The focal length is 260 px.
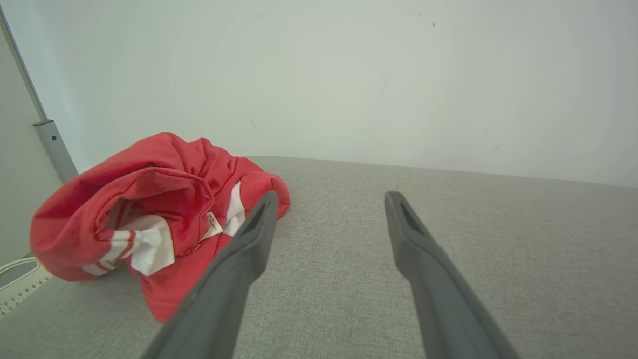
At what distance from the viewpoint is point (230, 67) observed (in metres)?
0.631

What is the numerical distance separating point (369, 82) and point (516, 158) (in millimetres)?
387

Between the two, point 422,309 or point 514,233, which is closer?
point 422,309

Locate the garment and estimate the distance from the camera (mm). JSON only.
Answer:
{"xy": [150, 213], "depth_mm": 221}

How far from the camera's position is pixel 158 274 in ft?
0.718

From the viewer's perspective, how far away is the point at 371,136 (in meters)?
0.629

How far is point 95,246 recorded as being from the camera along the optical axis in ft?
0.533

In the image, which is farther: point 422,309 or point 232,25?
point 232,25

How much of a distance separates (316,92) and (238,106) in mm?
204

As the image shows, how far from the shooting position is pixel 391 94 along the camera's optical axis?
583 millimetres

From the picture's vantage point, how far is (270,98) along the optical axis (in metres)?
0.641

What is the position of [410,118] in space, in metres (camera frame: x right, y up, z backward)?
(0.212, 0.140, -0.596)

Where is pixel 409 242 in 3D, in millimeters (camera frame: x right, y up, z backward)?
(28, -20, -78)

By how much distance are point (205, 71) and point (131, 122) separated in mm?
290

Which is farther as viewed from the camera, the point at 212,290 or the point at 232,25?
the point at 232,25

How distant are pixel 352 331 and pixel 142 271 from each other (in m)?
0.172

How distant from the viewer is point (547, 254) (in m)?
0.250

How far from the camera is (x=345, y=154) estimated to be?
660 millimetres

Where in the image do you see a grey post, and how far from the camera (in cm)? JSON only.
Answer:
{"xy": [55, 148], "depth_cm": 68.7}
